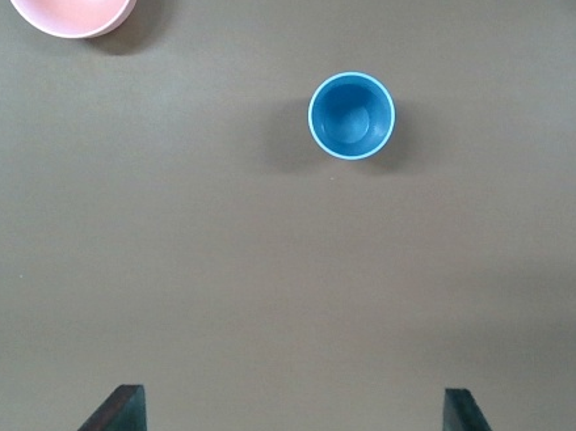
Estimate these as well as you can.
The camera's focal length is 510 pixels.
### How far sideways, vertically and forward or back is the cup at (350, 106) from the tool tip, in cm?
3.5 centimeters right; 13.4 centimeters up; 40.7 centimeters forward

